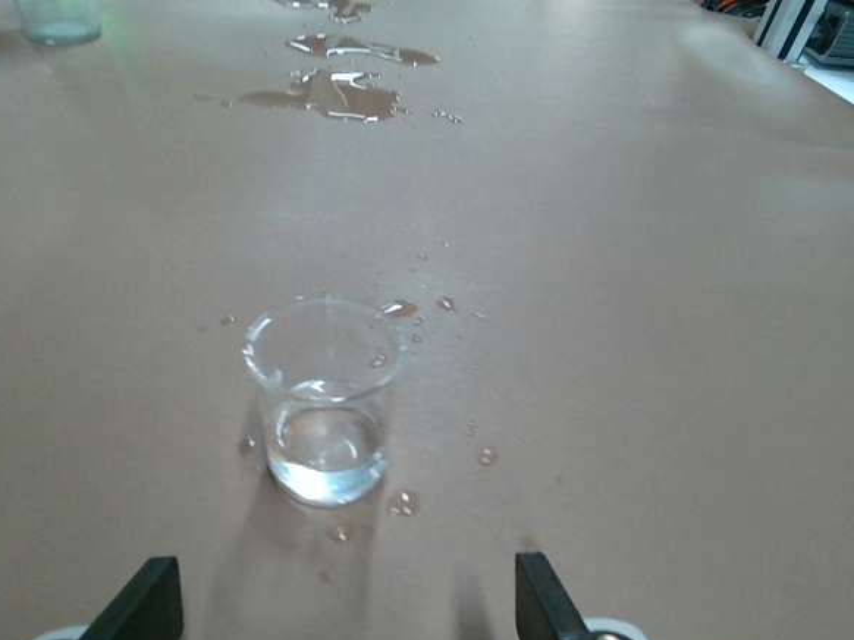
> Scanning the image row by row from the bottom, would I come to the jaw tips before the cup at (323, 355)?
Yes.
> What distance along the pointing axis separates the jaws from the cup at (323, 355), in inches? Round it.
4 in.
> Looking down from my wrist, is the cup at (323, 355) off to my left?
Yes.
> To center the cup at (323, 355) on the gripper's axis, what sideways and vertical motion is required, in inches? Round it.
Left 1 in, up 2 in.
